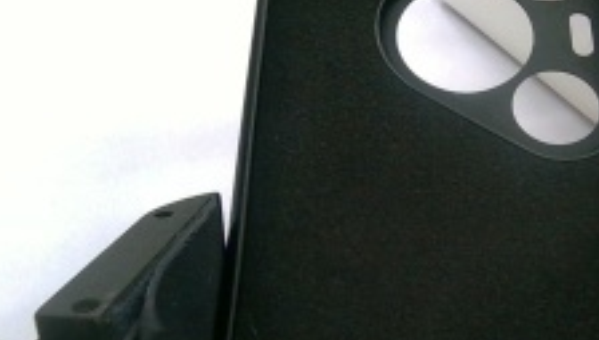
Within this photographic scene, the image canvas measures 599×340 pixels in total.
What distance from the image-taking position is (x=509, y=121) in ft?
0.323

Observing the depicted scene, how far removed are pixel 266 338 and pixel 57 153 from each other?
16.0cm

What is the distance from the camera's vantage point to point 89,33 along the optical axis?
28.1cm

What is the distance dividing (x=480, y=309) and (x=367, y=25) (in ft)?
0.188

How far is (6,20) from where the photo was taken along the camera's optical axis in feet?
0.916

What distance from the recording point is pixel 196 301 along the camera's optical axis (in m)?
0.082

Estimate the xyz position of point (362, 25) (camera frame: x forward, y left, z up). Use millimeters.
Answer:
(111, -12, 27)

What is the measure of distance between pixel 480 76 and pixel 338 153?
0.754ft

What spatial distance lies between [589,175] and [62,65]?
0.227 metres

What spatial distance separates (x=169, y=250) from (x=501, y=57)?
0.286 m

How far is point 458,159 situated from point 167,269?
49 millimetres

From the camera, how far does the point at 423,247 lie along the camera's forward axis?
8.8 centimetres

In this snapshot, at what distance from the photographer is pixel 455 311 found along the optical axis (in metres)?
0.082

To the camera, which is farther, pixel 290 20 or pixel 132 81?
pixel 132 81

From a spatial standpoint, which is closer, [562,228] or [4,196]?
[562,228]

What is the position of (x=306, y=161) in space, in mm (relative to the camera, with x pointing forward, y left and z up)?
(98, -1, 1)

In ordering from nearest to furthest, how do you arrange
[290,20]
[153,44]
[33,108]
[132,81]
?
[290,20] → [33,108] → [132,81] → [153,44]

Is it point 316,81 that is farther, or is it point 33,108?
point 33,108

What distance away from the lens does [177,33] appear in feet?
0.960

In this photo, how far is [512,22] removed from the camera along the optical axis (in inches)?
12.28

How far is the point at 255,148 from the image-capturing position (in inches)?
3.93

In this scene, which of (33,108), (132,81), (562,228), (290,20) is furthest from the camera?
(132,81)

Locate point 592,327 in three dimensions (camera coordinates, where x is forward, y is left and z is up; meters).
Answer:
(0.077, -0.042, -0.023)
